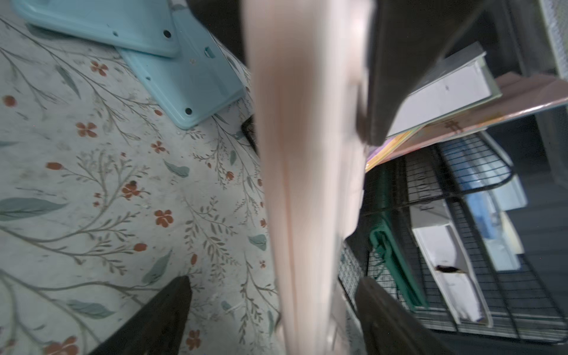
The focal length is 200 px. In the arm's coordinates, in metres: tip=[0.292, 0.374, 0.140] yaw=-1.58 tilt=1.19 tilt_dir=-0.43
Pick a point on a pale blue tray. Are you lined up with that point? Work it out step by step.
Pale blue tray: at (129, 24)
Going straight down, the gripper lands at: (169, 293)
Error right in the picture ≈ -0.112 m
Error up in the picture ≈ 0.208 m
Picture right, in the arm's axes = (cos(yaw), sin(yaw)) = (cos(-1.58), sin(-1.58)) = (-0.009, -1.000)
Picture up, in the arm's axes = (-sin(yaw), cos(yaw)) = (1.000, -0.009)
Move = error right × picture right + error up × picture up = -0.112 × (-0.009, -1.000) + 0.208 × (1.000, -0.009) = (0.209, 0.110) m
New position = tip + move = (0.292, 0.374) + (0.209, 0.110) = (0.501, 0.484) m
Distance to move = √(0.209² + 0.110²) = 0.236 m
Lined up (within 0.02 m)? 0.236 ≥ 0.02, so no
